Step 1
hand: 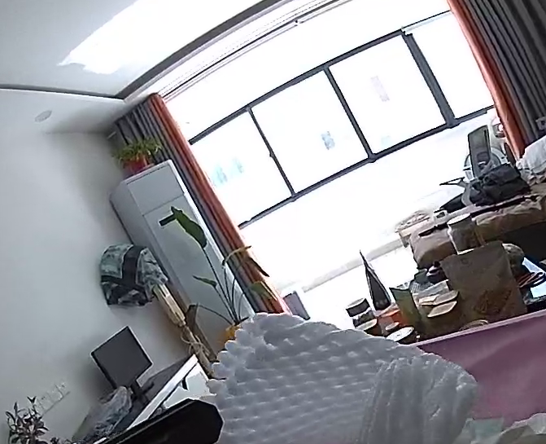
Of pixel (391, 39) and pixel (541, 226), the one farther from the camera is pixel (391, 39).
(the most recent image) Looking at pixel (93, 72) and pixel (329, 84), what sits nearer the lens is pixel (93, 72).
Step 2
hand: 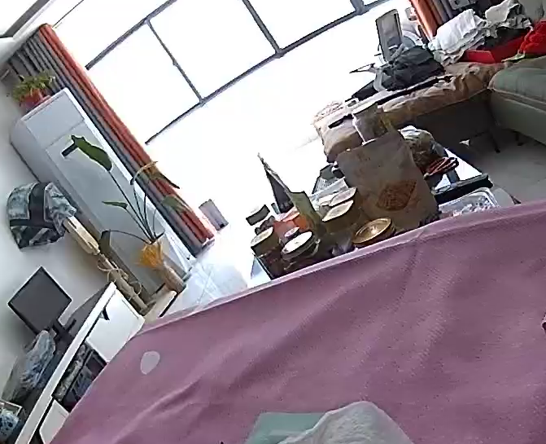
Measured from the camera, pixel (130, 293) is 3.02 m away.
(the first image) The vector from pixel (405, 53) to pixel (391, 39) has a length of 0.20 m.
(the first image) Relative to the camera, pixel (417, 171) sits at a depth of 4.72 m.
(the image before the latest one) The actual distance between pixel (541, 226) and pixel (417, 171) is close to 2.71 m.
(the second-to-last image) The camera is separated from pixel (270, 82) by 4.77 m.
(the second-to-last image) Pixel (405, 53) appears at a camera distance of 4.60 m.
